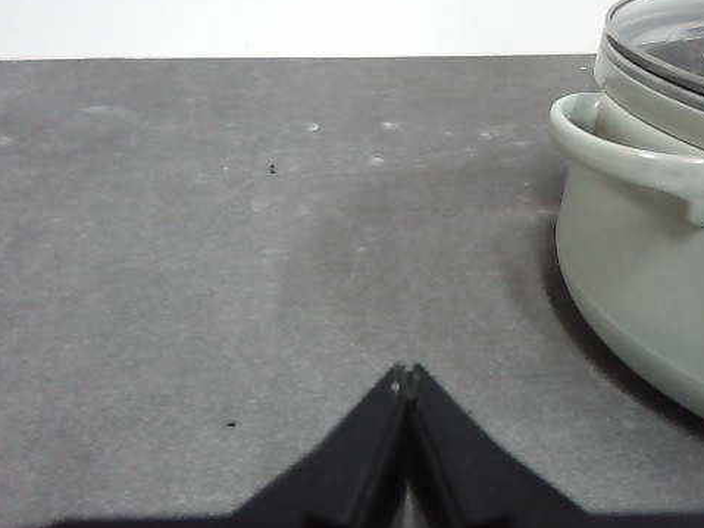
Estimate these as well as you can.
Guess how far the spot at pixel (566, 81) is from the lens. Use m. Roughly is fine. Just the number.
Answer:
0.64
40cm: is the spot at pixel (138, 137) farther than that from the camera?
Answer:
Yes
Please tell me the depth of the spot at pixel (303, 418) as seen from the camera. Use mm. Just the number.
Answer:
283
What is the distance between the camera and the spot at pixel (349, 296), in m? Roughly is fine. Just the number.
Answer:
0.35
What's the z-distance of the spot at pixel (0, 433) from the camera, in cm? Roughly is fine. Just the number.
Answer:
28
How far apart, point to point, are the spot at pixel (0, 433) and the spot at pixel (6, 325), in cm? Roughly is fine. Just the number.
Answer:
7
